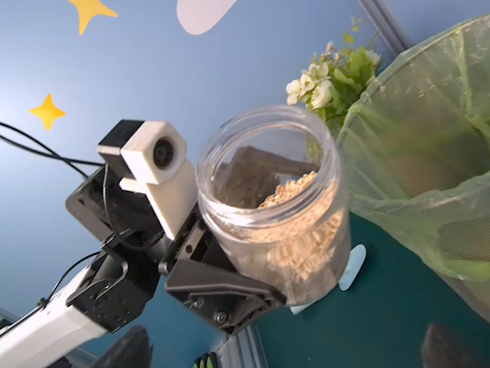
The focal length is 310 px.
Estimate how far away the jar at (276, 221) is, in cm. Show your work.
Physical size ≈ 11.4 cm
Edge pixels: (258, 109), (291, 305)
Apparent size = sqrt((291 - 258)^2 + (305 - 109)^2) = 199 px
Distance = focal length * physical size / apparent size = 310 * 11.4 / 199 = 17.8 cm
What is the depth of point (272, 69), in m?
0.690
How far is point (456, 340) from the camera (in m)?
0.085
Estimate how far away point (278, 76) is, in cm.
69.7
